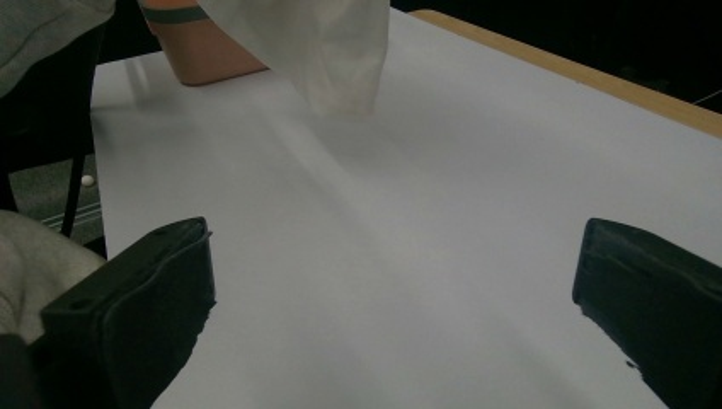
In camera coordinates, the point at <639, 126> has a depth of 0.365 meters.
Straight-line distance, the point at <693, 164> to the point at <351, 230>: 0.302 meters.
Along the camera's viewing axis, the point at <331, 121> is 0.390 meters out.
